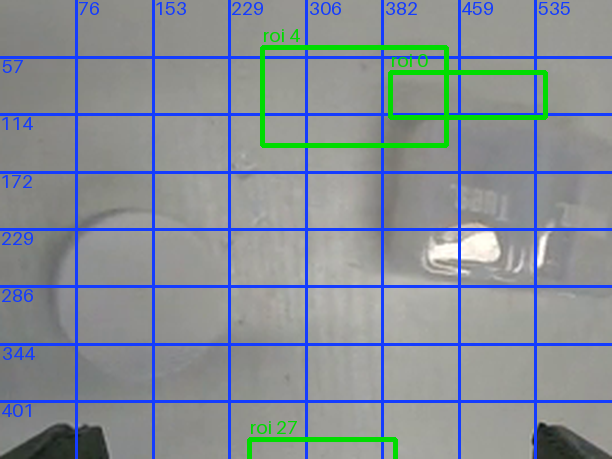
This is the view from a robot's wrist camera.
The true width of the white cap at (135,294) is 4.0 cm.
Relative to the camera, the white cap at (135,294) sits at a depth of 21.5 cm.
